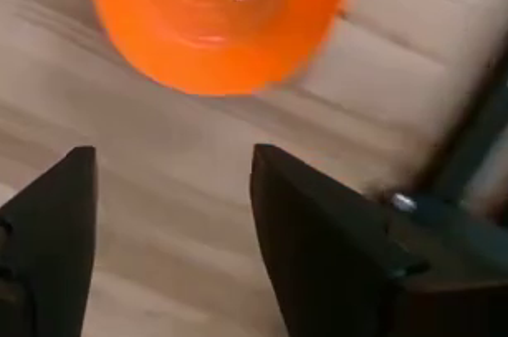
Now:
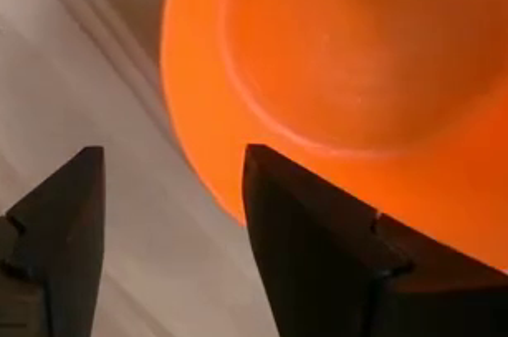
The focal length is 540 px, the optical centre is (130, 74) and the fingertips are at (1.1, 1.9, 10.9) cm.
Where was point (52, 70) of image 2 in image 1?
[71, 73]
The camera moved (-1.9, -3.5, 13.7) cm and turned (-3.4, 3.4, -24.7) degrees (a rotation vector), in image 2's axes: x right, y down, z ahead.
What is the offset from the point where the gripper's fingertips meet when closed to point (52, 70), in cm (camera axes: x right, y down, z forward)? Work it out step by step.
Match in image 1: (71, 73)
Lens distortion: small
Without the rotation = (71, 73) rotated by (3.4, -3.4, 24.7) degrees = (52, 10)
Parallax in y = 10 - 70 = -60 px
Pixels from centre = 10 - 74 = -64 px
Depth = (focal length * move down - pixels from centre * move ahead) / parallax = (540 * (-3.5) - (-64) * 13.7) / (-60) = (-1890 - (-876.8)) / (-60) = -1013.2 / (-60) = 16.9 cm
Right of the camera = (x - centre x) * depth / focal length = (52 - 130) * 16.9 / 540 = -2.4 cm
Down from the camera = (y - centre y) * depth / focal length = (70 - 74) * 16.9 / 540 = -0.1 cm
From the fingertips = (right, down, depth) - fingertips = (-2.4, -0.1, 16.9) - (1.1, 1.9, 10.9) = (-3.5, -2.0, 6.0) cm
Between the fingers? no
